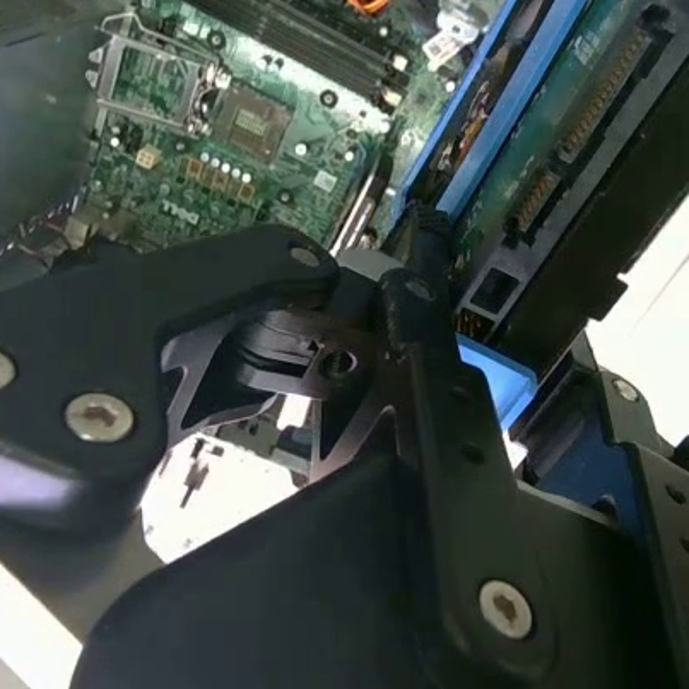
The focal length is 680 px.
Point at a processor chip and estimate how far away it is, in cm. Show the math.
Position in the image: (255, 120)
Endpoints: (220, 108), (281, 137)
Apparent span = √((281 − 220)² + (137 − 108)²) = 68 px
Real span ≈ 4.1 cm
Distance = focal length × real span ÷ apparent span = 680 × 4.1 ÷ 68 = 41.0 cm
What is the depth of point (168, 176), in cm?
45.5
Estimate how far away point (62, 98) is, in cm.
38.7
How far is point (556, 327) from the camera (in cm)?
12.5
